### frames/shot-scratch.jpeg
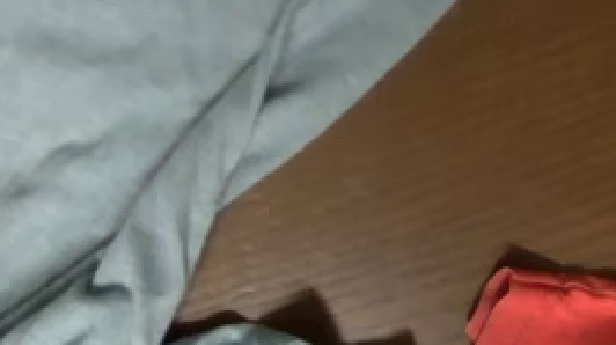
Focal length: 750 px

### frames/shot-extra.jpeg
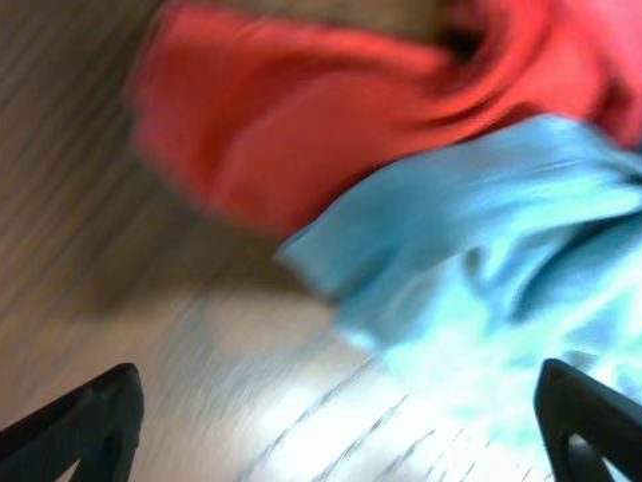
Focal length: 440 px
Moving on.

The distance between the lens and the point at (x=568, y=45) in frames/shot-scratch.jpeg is 25.4 centimetres.
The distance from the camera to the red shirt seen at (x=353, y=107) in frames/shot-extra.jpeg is 11.6 centimetres.
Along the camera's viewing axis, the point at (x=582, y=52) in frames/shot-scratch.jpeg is 25.3 centimetres out.
